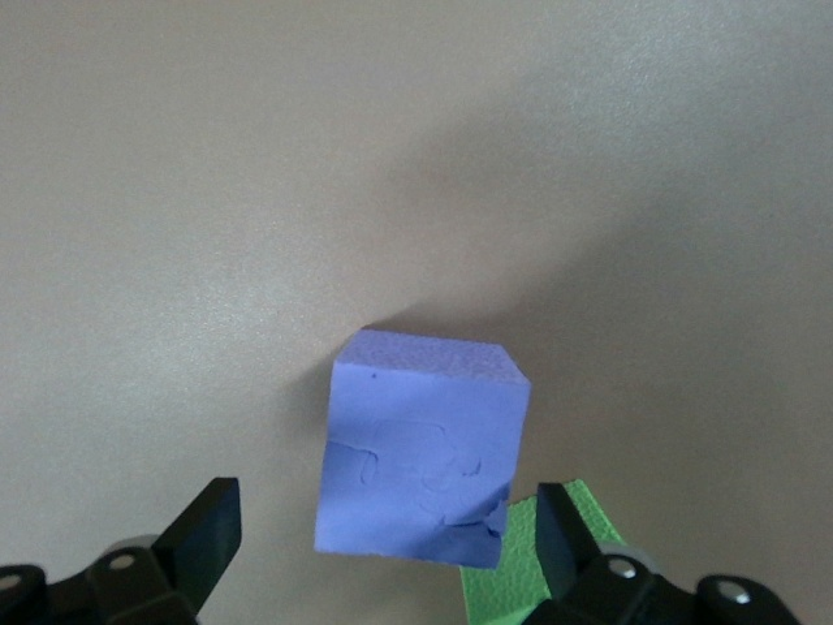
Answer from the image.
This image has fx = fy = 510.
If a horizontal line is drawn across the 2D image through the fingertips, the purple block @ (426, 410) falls above it.
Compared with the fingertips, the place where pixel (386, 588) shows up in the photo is lower.
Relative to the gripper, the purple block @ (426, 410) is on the right.
